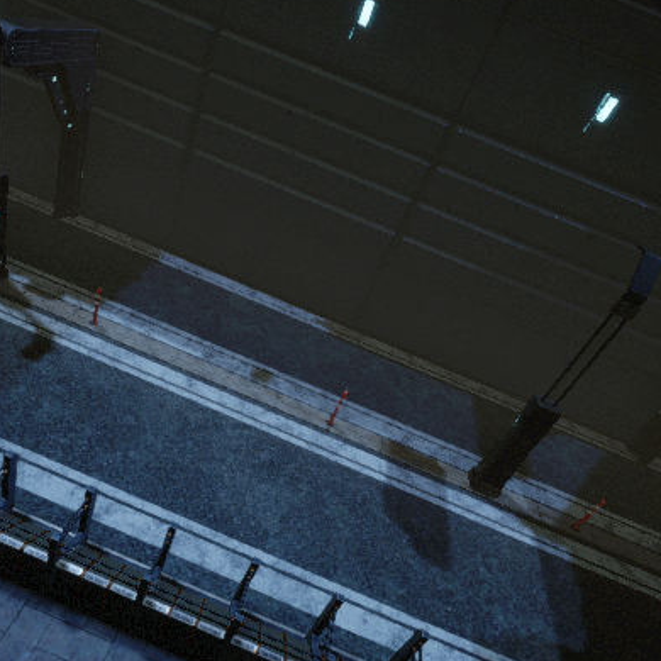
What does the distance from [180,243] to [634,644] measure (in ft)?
46.3

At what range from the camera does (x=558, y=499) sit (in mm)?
13056

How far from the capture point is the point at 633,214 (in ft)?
45.2

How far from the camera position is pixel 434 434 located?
13299 millimetres

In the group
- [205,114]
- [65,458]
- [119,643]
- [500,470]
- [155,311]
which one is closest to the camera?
[119,643]

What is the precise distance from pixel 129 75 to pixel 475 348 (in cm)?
1179

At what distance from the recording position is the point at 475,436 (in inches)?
548

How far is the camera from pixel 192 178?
1471 centimetres

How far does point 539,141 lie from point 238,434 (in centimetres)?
965

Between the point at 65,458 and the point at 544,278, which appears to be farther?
the point at 544,278

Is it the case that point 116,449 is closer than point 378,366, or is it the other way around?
point 116,449

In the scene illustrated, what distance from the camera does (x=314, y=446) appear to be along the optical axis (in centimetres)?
1123

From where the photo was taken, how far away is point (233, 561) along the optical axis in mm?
8191

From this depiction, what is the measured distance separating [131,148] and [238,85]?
342cm

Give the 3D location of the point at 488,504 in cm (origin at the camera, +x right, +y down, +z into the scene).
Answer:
(337, 379, 1195)

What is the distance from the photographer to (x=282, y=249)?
15513 millimetres

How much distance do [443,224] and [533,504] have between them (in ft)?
23.1

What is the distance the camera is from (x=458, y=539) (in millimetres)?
10624

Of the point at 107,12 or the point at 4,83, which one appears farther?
the point at 4,83

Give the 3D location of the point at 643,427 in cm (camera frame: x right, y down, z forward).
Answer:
(863, 280, 1614)

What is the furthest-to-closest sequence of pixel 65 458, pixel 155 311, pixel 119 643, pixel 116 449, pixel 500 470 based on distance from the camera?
pixel 155 311, pixel 500 470, pixel 116 449, pixel 65 458, pixel 119 643

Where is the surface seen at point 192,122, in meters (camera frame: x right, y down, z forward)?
(-3.63, -5.34, 14.13)

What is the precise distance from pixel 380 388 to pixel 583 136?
7.36m
